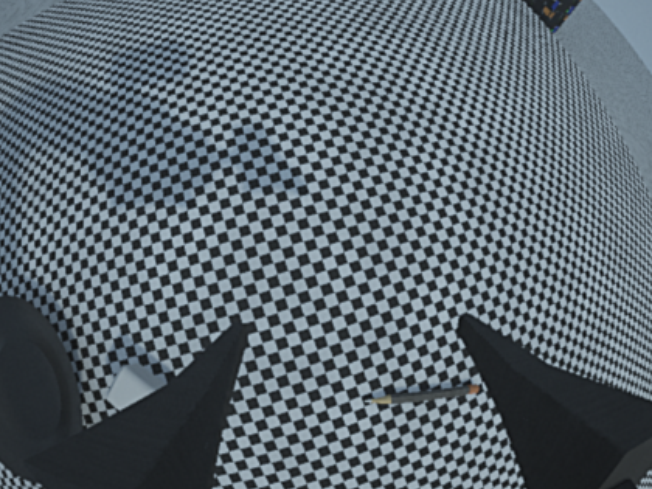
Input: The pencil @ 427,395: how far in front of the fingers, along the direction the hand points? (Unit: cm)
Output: Around 6.2 cm forward.
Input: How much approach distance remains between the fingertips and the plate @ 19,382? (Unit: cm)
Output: Estimated 2.7 cm.
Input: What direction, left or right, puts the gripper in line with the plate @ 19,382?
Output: That's left.
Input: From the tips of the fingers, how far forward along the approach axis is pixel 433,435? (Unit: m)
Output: Close to 0.051 m.
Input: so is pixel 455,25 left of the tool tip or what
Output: nope
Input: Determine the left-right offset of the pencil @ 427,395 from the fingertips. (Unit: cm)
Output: It comes to 5.9 cm right.
